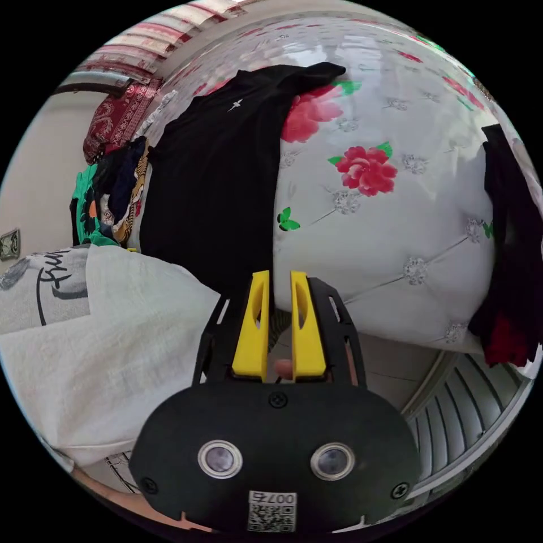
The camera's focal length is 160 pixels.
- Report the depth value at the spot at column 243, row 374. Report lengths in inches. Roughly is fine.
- Its depth is about 2 in.
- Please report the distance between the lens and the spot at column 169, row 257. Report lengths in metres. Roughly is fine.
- It's 0.38 m away.
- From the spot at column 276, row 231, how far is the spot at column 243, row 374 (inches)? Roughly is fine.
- roughly 8 in
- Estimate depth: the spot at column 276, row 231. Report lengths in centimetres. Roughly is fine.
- About 24 cm.
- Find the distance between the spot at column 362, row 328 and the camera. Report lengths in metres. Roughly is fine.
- Close to 0.20 m.
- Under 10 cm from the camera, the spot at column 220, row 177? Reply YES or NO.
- NO.
